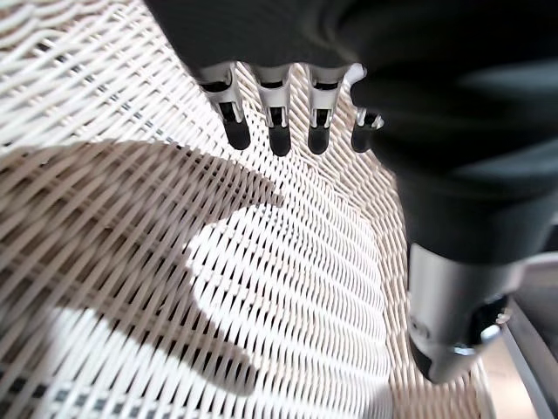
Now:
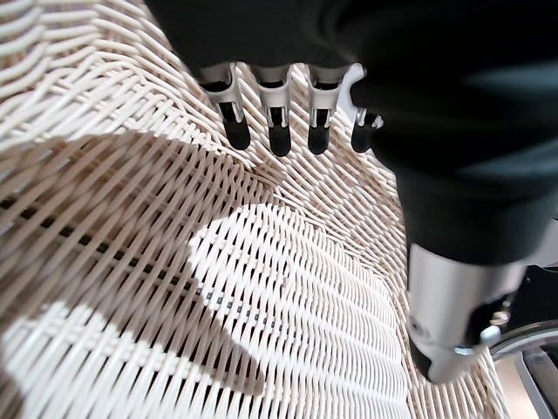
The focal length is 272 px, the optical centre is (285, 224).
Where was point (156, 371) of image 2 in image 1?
[182, 208]
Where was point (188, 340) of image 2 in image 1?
[204, 200]
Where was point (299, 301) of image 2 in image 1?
[291, 211]
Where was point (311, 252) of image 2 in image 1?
[304, 182]
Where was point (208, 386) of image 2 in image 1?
[218, 231]
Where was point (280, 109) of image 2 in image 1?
on the gripper
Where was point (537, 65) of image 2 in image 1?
on the gripper
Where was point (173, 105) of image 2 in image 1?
hidden
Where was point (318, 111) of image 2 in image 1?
on the gripper
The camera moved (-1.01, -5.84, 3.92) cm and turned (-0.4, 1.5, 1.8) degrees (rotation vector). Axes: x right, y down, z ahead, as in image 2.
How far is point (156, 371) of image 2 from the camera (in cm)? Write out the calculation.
Match in image 1: (182, 208)
Lens distortion: small
With the camera's turn undone = (182, 208) rotated by (0.4, -1.5, -1.8) degrees = (173, 209)
Parallax in y = 209 - 371 = -162 px
Pixels from centre = 209 - 224 = -15 px
Depth = (focal length * move down - pixels from centre * move ahead) / parallax = (272 * (-5.84) - (-15) * 3.92) / (-162) = (-1588.48 - (-58.8)) / (-162) = -1529.68 / (-162) = 9.4 cm
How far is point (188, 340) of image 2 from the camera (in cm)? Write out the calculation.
Match in image 1: (204, 200)
Lens distortion: small
With the camera's turn undone = (204, 200) rotated by (0.4, -1.5, -1.8) degrees = (195, 201)
Parallax in y = 201 - 340 = -139 px
Pixels from centre = 201 - 224 = -23 px
Depth = (focal length * move down - pixels from centre * move ahead) / parallax = (272 * (-5.84) - (-23) * 3.92) / (-139) = (-1588.48 - (-90.16)) / (-139) = -1498.32 / (-139) = 10.8 cm
